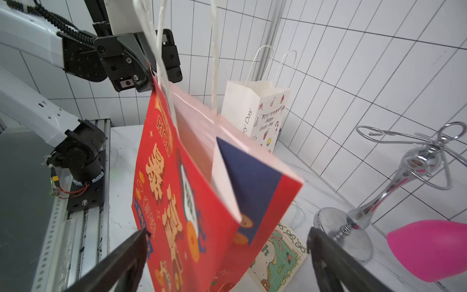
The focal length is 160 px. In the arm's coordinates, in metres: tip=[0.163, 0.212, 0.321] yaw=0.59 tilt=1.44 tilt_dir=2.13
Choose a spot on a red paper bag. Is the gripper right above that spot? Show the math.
Red paper bag: pixel (177, 189)
Going straight down, the gripper lands: below the image
Offset right in the image ≈ -0.037 m
Offset up in the image ≈ 0.036 m
Image right, in the arm's axes = (cos(yaw), sin(yaw)) = (cos(0.59), sin(0.59)) = (0.831, 0.556)
Image up, in the arm's axes = (-sin(yaw), cos(yaw)) = (-0.556, 0.831)
Move = offset right · image right + offset up · image up = -0.037 · (0.831, 0.556) + 0.036 · (-0.556, 0.831) = (-0.051, 0.009) m
Target = tip + move = (0.163, 0.212) + (-0.051, 0.009) = (0.112, 0.221) m
Distance to move = √((-0.051)² + 0.009²) = 0.052 m
Lined up (within 0.02 m)? 0.052 ≥ 0.02, so no
